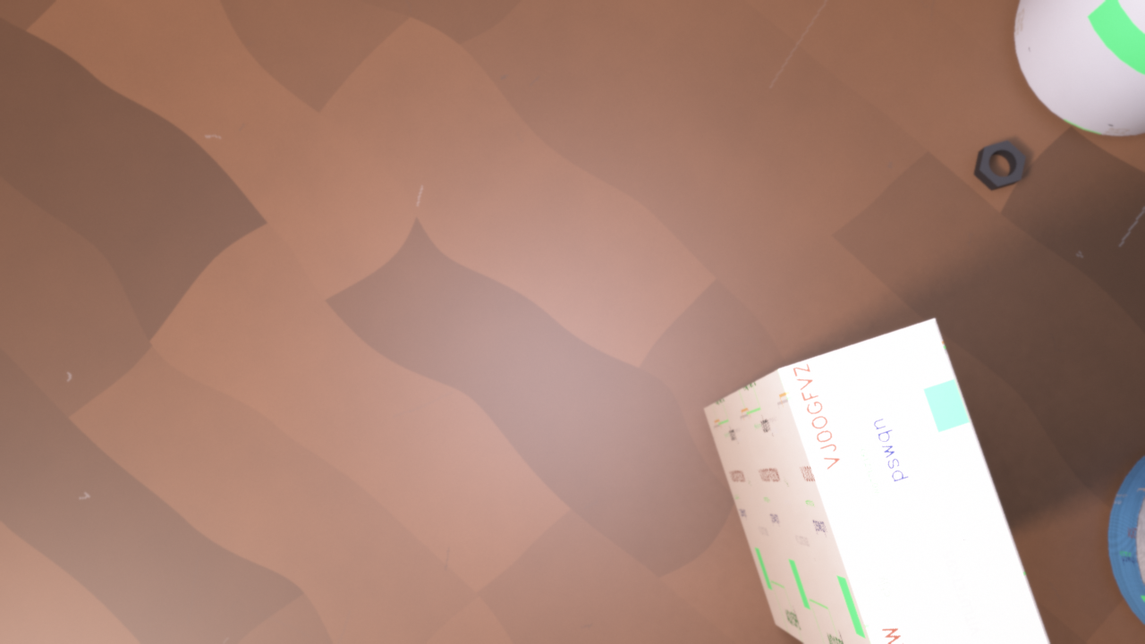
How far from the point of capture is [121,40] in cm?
55.3

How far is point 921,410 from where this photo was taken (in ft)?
1.15

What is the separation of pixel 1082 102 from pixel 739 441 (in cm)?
18.8

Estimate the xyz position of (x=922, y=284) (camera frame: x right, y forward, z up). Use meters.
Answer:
(0.134, 0.544, 0.014)

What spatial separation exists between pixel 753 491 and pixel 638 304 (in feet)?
0.33

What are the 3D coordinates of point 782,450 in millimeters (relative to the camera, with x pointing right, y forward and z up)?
(57, 384, -35)

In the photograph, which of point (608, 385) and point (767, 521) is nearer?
point (767, 521)

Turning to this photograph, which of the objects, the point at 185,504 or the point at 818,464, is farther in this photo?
the point at 185,504

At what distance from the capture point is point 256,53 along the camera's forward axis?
0.55 m

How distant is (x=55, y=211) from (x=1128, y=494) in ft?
1.36

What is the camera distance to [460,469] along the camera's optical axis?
535 millimetres

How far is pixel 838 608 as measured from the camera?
0.38 m

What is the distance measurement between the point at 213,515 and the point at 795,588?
222 millimetres

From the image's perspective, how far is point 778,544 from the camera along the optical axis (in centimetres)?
45.1

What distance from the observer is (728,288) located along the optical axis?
1.783ft

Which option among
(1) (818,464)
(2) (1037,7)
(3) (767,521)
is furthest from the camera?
(2) (1037,7)

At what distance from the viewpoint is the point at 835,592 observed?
1.219 ft

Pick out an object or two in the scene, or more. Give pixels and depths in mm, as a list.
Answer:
- nut [1012, 159]: 545 mm
